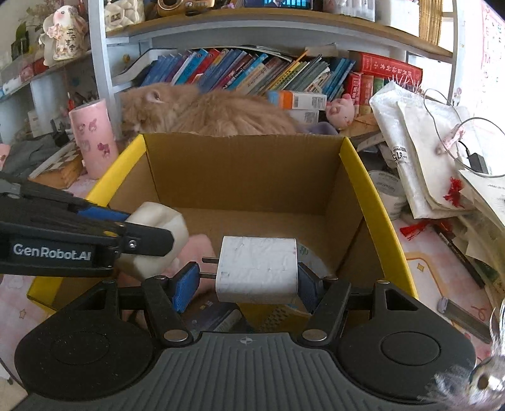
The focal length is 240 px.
Q1. If the camera moved only as far as the pink cylinder @ x=93, y=139 is away, would it still fall short of the white plug adapter @ x=257, y=268?
A1. no

Q2. Pushing a blind up over this picture from the bottom, which disappears first: the pink cylinder @ x=93, y=139 or the block @ x=179, y=227?
A2. the block

Q3. In a depth image where larger numbers mean farther from the camera, which would have the smaller value, the white plug adapter @ x=257, y=268 or the pink cylinder @ x=93, y=139?
A3. the white plug adapter

Q4. Which side of the photo is the box @ x=372, y=196 on, right or left?
A4. right

